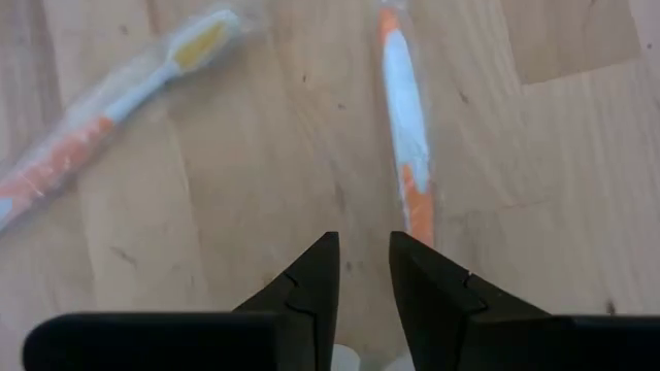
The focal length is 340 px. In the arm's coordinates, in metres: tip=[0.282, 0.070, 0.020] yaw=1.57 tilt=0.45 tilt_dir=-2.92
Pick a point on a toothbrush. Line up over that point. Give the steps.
Toothbrush: at (402, 89)
Spot straight below the gripper: (365, 238)
Offset right in the picture: about 0.016 m
Offset up in the picture: about 0.060 m
Picture right, in the arm's axes = (cos(yaw), sin(yaw)) = (cos(1.57), sin(1.57)) = (0.001, 1.000)
Picture up, in the arm's axes = (-sin(yaw), cos(yaw)) = (-1.000, 0.001)
Move = offset right * picture right + offset up * picture up = 0.016 * (0.001, 1.000) + 0.060 * (-1.000, 0.001) = (-0.060, 0.016) m
Target = tip + move = (0.282, 0.070) + (-0.060, 0.016) = (0.222, 0.086) m
Length of the move = sqrt((-0.060)^2 + 0.016^2) = 0.062 m
Lined up before moving (within 0.02 m)? 0.062 >= 0.02, so no
